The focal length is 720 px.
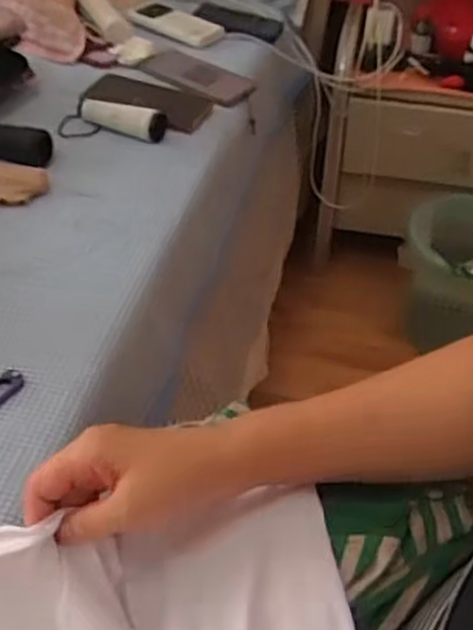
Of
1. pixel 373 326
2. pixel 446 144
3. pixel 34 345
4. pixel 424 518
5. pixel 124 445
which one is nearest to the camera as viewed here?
pixel 124 445

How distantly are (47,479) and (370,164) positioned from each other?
39.35 inches

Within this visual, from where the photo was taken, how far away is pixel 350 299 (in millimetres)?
1410

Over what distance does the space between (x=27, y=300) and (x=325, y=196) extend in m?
0.800

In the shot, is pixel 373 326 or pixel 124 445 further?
pixel 373 326

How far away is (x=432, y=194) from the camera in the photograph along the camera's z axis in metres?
1.323

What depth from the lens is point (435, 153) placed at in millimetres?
1254

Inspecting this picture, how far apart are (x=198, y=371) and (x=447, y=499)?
0.423 meters

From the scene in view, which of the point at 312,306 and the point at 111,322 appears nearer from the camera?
the point at 111,322

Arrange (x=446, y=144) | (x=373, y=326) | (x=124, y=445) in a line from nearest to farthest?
(x=124, y=445) < (x=446, y=144) < (x=373, y=326)

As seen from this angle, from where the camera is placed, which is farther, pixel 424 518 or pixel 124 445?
pixel 424 518

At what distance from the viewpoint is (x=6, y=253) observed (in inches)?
28.41

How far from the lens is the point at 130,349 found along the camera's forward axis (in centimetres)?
69.4

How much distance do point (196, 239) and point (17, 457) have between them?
0.336m

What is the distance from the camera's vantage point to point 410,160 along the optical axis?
1.271 meters

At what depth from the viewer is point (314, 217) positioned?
4.608 feet

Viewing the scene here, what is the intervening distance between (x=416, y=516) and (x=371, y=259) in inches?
39.72

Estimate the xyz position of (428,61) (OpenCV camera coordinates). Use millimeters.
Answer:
(345, -458, 1257)

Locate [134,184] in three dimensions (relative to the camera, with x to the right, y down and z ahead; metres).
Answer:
(-0.115, -0.148, 0.819)

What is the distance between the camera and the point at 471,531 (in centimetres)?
47.8

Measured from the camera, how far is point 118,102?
888 millimetres

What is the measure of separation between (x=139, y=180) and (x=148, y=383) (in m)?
0.243

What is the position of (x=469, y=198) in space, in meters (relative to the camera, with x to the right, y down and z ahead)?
(0.424, -0.212, 1.275)
